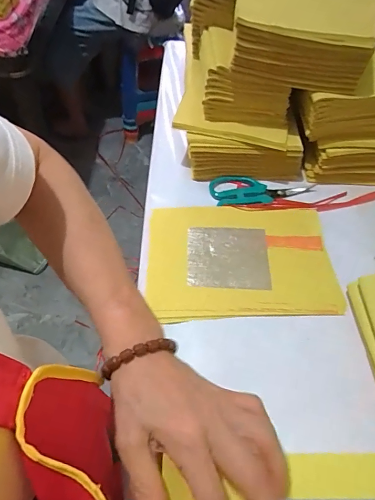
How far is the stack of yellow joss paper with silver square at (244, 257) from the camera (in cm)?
47.9
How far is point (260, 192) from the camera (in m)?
0.546
